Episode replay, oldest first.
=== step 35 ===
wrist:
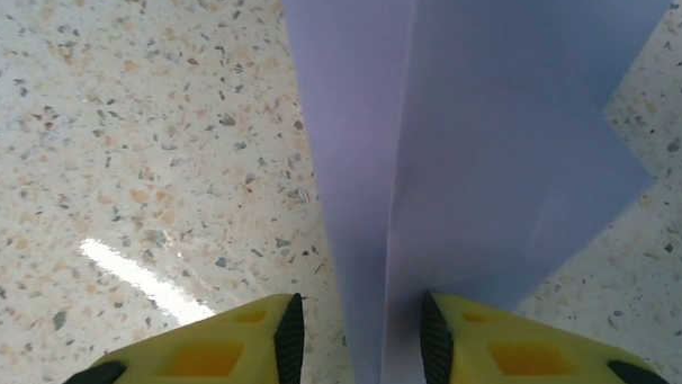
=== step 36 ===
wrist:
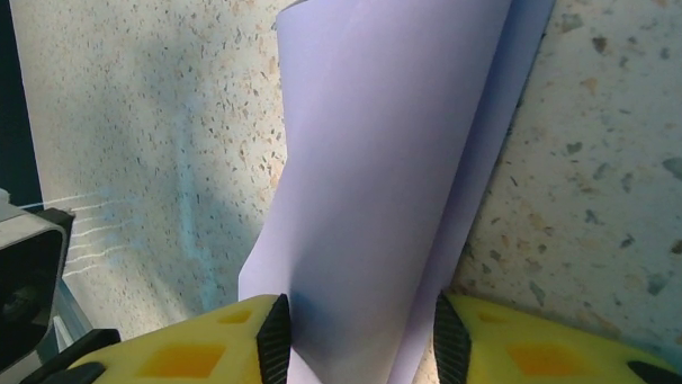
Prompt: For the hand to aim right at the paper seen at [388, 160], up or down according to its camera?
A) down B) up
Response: B

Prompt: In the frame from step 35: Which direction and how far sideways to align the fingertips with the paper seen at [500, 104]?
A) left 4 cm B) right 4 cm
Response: B

